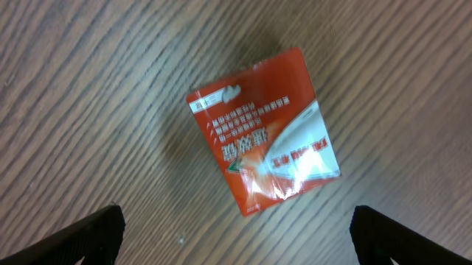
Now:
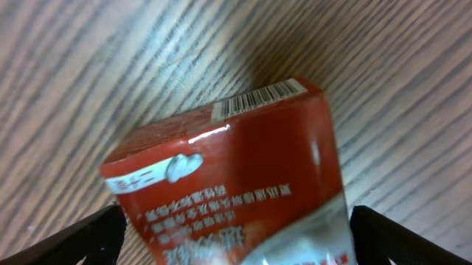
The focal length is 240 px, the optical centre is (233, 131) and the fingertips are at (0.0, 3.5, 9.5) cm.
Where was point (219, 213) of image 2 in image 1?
[251, 120]
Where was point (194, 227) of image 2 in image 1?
[238, 130]
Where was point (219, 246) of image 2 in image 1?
[253, 142]
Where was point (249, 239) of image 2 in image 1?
[270, 136]
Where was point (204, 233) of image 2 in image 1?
[244, 134]
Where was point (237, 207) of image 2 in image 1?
[261, 115]
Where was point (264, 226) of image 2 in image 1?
[277, 126]
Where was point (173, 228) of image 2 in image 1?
[227, 131]
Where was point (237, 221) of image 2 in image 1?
[261, 124]
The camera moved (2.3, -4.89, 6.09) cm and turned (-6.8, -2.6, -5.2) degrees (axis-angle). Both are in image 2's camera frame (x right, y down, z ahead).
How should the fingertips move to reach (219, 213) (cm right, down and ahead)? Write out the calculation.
Match in image 1: (251, 120)
Lens distortion: small
With the camera's turn undone = (251, 120) rotated by (6.8, 2.6, 5.2) degrees = (265, 93)
Shift in y = 93 − 213 = -120 px
Pixels from centre = 93 − 131 = -38 px
Depth = (focal length × move down − pixels from centre × move ahead) / shift = (240 × (-4.89) − (-38) × 6.09) / (-120) = (-1173.6 − (-231.42)) / (-120) = -942.18 / (-120) = 7.9 cm
Right of the camera = (x − centre x) × depth / focal length = (219 − 233) × 7.9 / 240 = -0.5 cm
Down from the camera = (y − centre y) × depth / focal length = (213 − 131) × 7.9 / 240 = 2.7 cm
From the fingertips = (right, down, depth) − fingertips = (-0.5, 2.7, 7.9) − (0.0, 3.5, 9.5) = (-0.5, -0.8, -1.6) cm
Between the fingers? maybe
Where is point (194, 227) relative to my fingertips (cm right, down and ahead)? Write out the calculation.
Match in image 1: (238, 130)
Lens distortion: small
With the camera's turn undone = (238, 130) rotated by (6.8, 2.6, 5.2) degrees = (250, 102)
Shift in y = 102 − 227 = -125 px
Pixels from centre = 102 − 131 = -29 px
Depth = (focal length × move down − pixels from centre × move ahead) / shift = (240 × (-4.89) − (-29) × 6.09) / (-125) = (-1173.6 − (-176.61)) / (-125) = -996.99 / (-125) = 8.0 cm
Right of the camera = (x − centre x) × depth / focal length = (194 − 233) × 8.0 / 240 = -1.3 cm
Down from the camera = (y − centre y) × depth / focal length = (227 − 131) × 8.0 / 240 = 3.2 cm
From the fingertips = (right, down, depth) − fingertips = (-1.3, 3.2, 8.0) − (0.0, 3.5, 9.5) = (-1.3, -0.3, -1.5) cm
Between the fingers? yes
